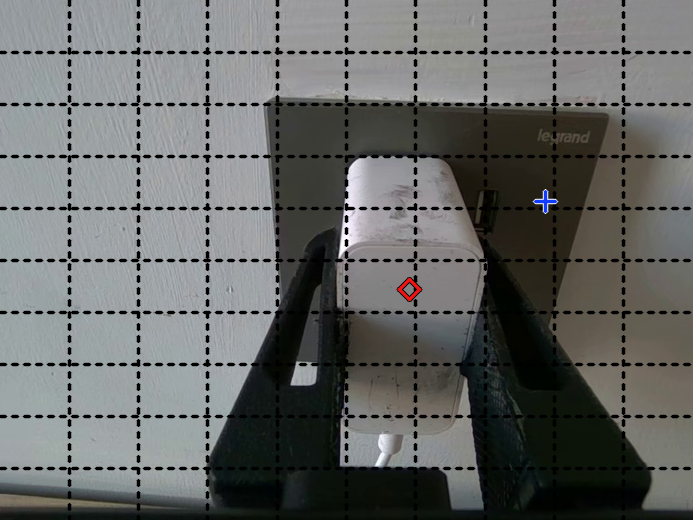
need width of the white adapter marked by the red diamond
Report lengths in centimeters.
2.9 centimetres
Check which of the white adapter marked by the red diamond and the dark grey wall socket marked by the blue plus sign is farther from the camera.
the dark grey wall socket
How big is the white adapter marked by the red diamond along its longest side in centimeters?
7.2 centimetres
